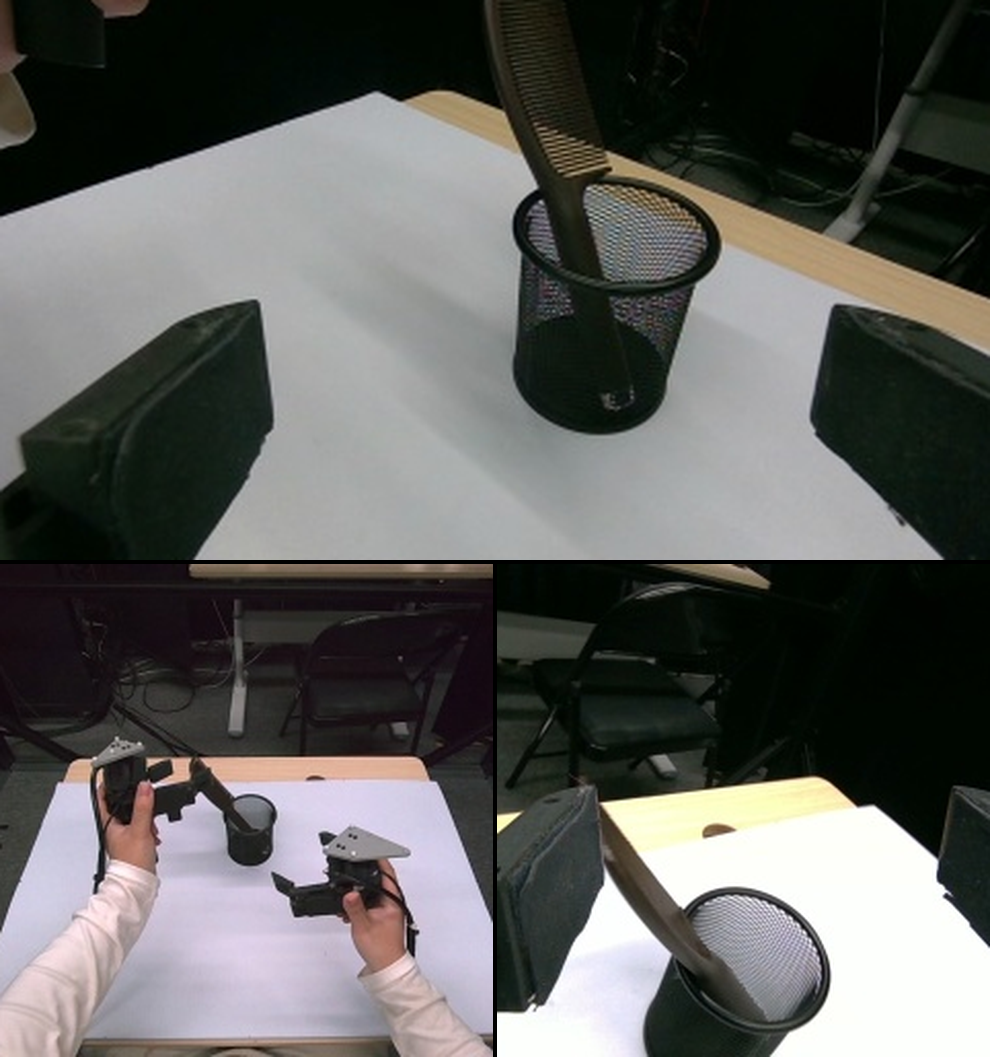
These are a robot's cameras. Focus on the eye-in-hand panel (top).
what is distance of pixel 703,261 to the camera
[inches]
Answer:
Approximately 9.1 inches.
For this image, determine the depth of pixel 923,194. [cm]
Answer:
Approximately 174.4 centimetres.
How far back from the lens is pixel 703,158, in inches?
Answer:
Approximately 73.3 inches.
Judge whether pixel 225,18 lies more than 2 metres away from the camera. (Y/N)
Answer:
N.
